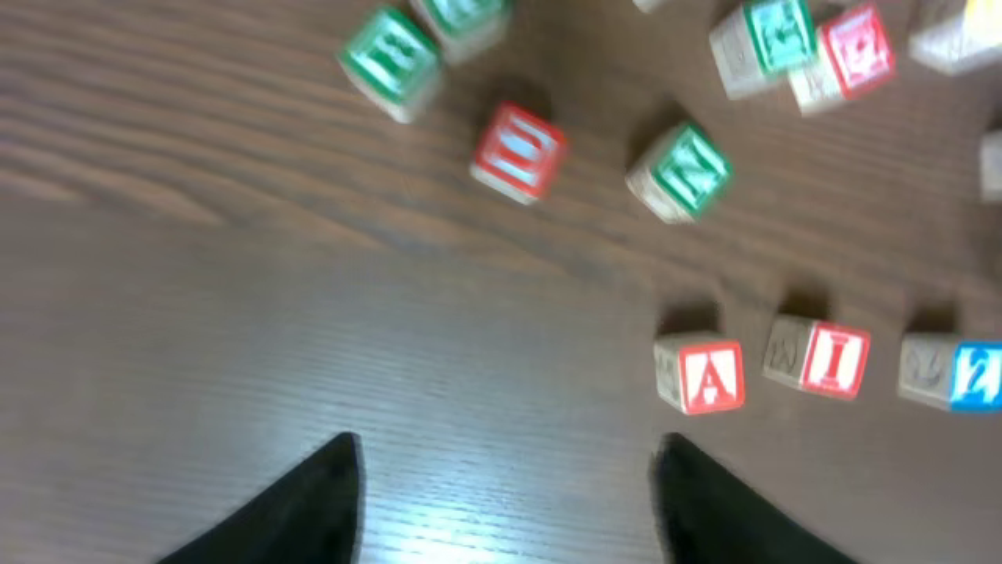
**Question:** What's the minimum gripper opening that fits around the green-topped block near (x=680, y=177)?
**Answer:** Approximately 3.9 cm

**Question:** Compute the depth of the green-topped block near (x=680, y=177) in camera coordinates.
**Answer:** Approximately 22.1 cm

